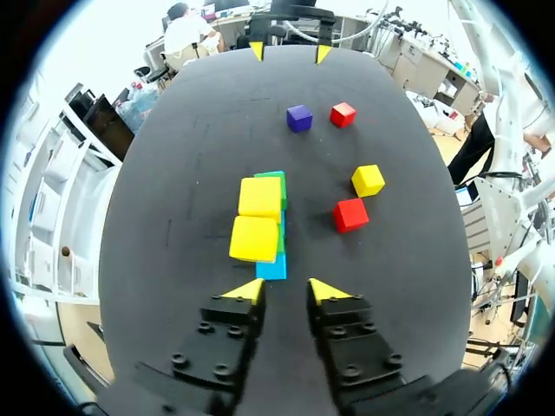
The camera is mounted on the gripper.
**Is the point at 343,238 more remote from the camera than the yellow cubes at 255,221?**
Yep.

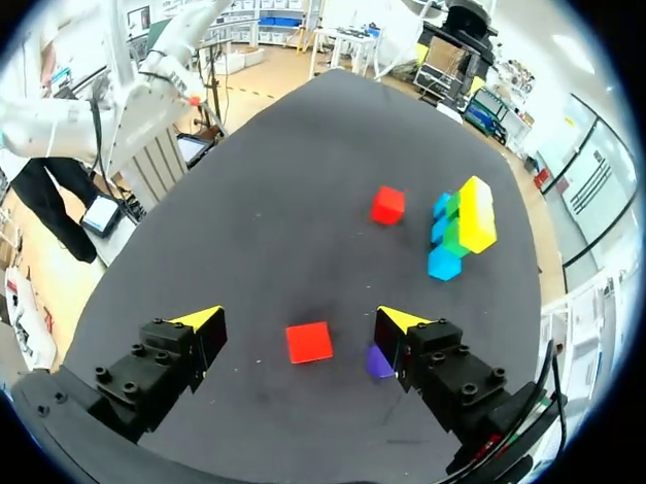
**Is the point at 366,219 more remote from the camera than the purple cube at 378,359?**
Yep.

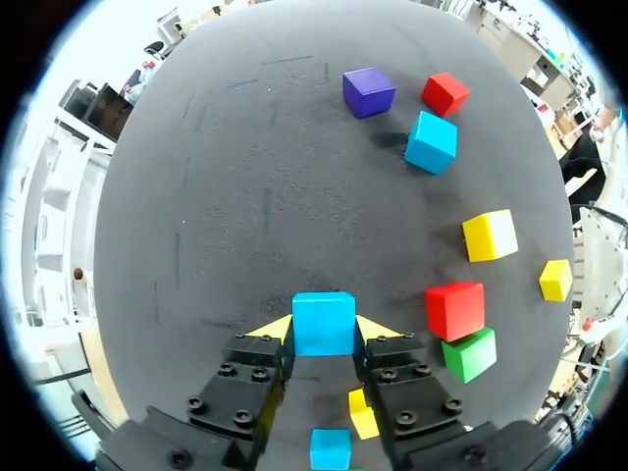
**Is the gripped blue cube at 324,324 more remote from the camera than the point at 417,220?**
Nope.

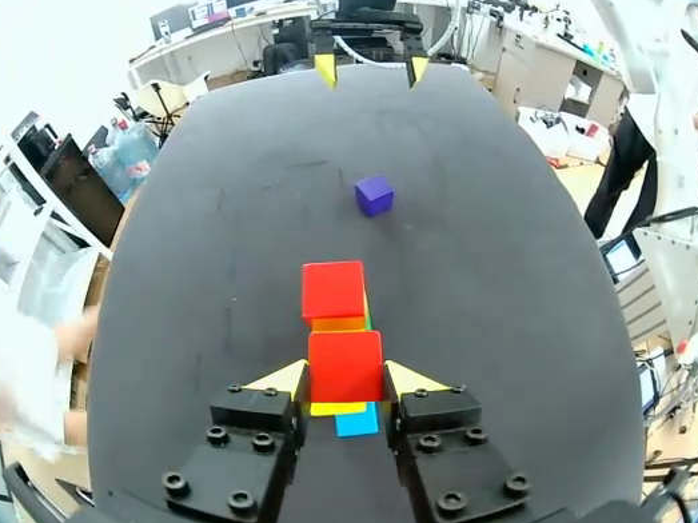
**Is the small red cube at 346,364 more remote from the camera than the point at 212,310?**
Nope.

